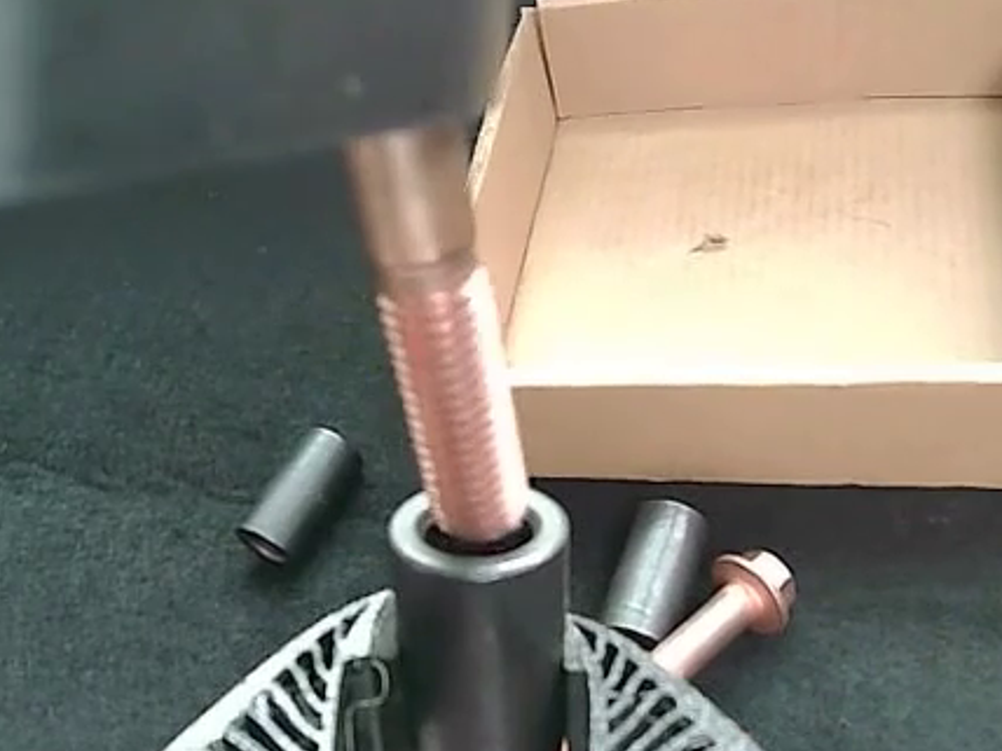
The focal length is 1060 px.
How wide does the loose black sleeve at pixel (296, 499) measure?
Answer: 2.1 cm.
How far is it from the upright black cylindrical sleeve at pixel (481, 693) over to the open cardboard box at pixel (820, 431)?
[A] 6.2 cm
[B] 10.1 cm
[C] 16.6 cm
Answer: [C] 16.6 cm
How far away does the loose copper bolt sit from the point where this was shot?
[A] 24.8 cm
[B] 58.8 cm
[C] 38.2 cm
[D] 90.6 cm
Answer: [A] 24.8 cm
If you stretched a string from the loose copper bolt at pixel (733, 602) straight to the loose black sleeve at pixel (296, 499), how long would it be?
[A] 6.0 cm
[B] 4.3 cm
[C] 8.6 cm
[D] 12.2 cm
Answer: [D] 12.2 cm
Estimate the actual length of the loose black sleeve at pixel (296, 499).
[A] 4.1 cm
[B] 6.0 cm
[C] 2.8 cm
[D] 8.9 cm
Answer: [A] 4.1 cm
